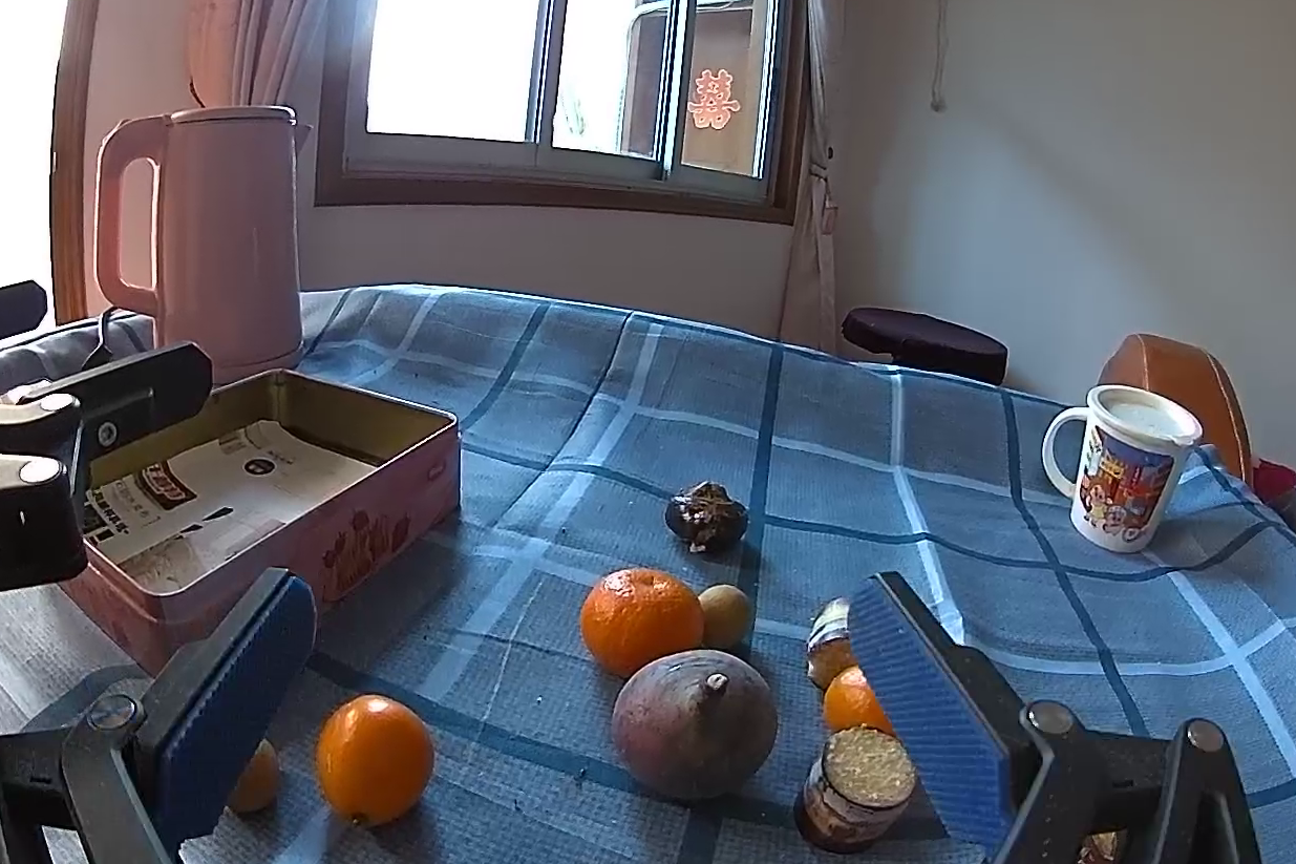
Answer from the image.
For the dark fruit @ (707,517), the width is 4.1cm.
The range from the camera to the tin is 28.2cm.
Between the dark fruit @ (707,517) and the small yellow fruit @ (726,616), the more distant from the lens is the dark fruit.
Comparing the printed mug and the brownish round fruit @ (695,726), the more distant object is the printed mug.
